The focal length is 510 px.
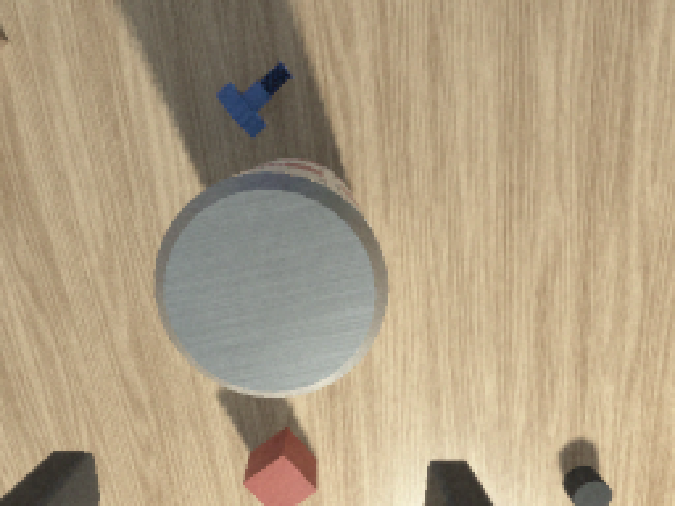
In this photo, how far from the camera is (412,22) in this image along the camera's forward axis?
0.797 ft

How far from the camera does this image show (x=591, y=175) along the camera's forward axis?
259mm

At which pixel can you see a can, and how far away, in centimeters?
(272, 280), 13.9 centimeters

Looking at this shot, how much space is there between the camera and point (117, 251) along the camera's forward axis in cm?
25.9

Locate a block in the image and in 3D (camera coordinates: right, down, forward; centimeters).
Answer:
(280, 473), at (-3.0, 11.6, 25.7)

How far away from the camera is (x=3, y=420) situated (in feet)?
0.906

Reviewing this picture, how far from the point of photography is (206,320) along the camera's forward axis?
5.54 inches

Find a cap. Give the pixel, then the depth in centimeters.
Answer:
(586, 488), 28.0 centimeters

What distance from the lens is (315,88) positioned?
247 mm

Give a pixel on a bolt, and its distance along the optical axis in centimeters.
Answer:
[254, 98], 23.1 centimeters

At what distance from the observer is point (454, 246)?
264mm
